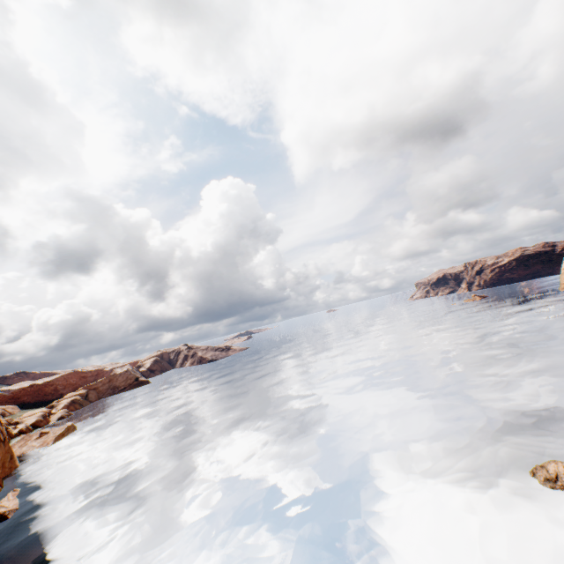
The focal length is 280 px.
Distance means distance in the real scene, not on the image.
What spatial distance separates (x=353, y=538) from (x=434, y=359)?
36370mm

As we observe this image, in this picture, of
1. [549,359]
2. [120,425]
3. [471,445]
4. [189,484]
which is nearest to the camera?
[471,445]

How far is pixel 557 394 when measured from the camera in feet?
83.8

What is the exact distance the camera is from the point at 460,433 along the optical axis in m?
23.4

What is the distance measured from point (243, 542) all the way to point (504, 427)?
2127 centimetres

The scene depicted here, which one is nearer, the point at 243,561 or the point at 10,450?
the point at 243,561

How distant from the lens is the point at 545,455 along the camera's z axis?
18484 millimetres

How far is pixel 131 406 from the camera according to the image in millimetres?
70875

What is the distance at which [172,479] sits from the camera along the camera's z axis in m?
28.0

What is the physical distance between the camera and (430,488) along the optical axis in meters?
18.1

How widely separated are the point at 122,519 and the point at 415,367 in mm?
40101

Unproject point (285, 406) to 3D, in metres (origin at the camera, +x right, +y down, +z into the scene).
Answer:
(0.58, 18.20, 41.16)

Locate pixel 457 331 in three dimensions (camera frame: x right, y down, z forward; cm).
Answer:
(3815, 1080, 6119)

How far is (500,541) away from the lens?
44.7 feet

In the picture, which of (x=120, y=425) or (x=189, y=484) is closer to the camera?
(x=189, y=484)

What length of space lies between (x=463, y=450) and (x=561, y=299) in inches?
2818

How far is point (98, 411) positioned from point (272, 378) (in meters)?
51.0

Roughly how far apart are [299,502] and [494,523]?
11.6m

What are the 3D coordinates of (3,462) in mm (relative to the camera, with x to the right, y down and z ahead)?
(-42128, 27220, 42594)

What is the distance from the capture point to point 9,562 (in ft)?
70.6

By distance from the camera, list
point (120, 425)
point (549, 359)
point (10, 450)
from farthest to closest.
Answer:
point (120, 425), point (10, 450), point (549, 359)

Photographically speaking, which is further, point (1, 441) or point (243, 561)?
point (1, 441)

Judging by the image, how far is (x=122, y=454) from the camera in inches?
1526
